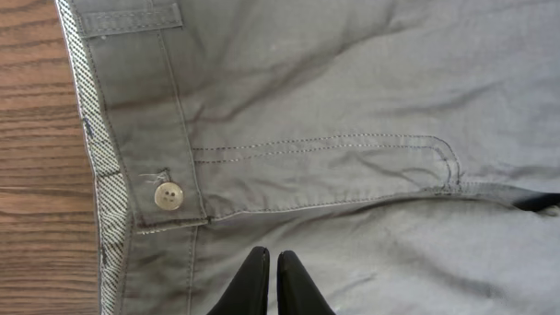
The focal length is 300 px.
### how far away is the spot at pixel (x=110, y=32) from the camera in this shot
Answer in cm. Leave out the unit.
15.1

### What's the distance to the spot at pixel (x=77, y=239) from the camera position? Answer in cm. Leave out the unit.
16.5

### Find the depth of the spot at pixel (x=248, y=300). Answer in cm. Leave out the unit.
6.1

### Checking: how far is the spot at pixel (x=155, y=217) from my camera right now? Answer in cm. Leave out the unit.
17.3

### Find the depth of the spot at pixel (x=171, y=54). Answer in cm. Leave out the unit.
16.0

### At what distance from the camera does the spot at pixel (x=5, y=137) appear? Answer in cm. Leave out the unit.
14.8

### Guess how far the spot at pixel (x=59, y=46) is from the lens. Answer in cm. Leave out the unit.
14.6

